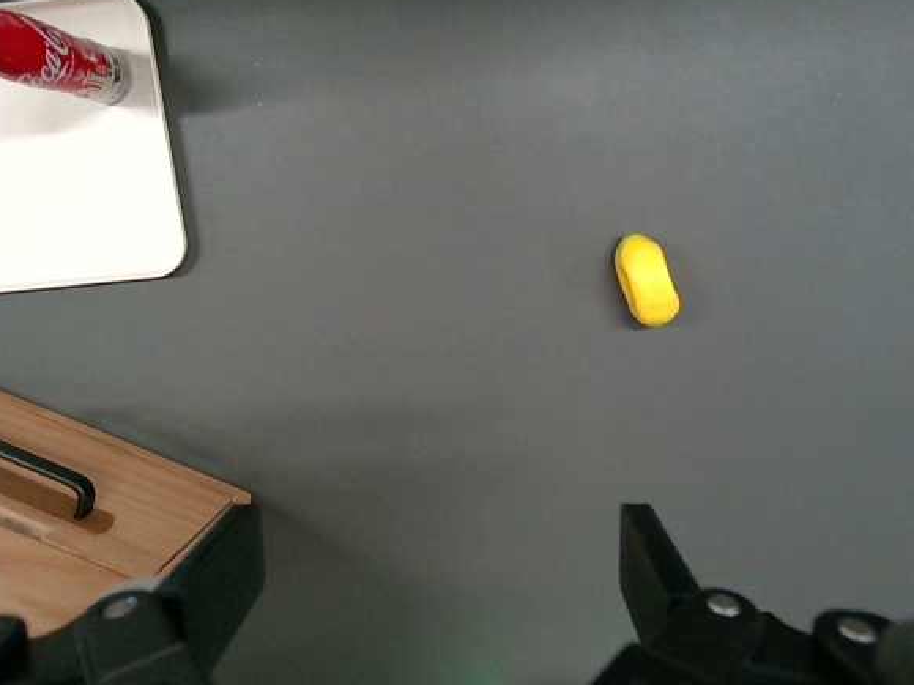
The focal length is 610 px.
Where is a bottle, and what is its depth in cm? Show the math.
Pixel: (26, 51)
Edges: (35, 86), (52, 27)
Span in pixels = √((52 - 35)² + (86 - 27)²) = 61 px
Physical span ≈ 4.8 cm
Depth = focal length · physical span / span in pixels = 610 · 4.8 / 61 = 48.0 cm
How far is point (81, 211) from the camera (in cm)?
58.2
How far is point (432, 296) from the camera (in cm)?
58.1
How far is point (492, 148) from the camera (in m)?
0.56
